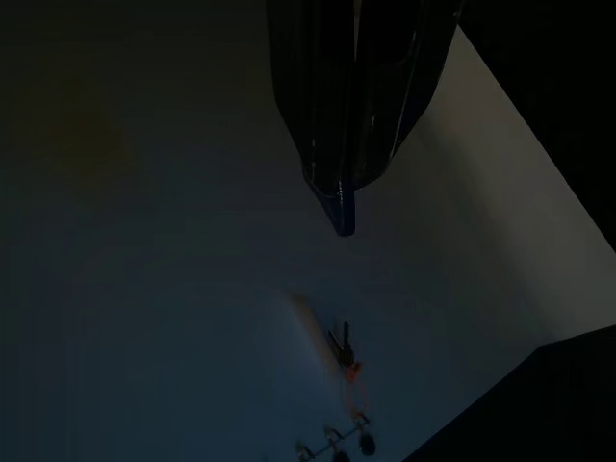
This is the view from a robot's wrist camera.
Input: What depth does the camera see the hanging keys at pixel (343, 351) at? Tell me briefly.
Output: That's 446 millimetres.
Input: i need the depth for the spot at pixel (303, 315)
Tell me briefly.
Output: The depth is 438 millimetres.
Input: Please compute the straight-line distance between the spot at pixel (303, 315) and the hanging keys at pixel (343, 351). Tell me briefly.
Output: I'd say 64 millimetres.
Input: So how far away from us is the spot at pixel (361, 140) in this picture? Tell me briefly.
Output: 79 millimetres, roughly.
Input: Report the depth value at the spot at pixel (416, 41). Tell me briefly.
Output: It's 67 millimetres away.
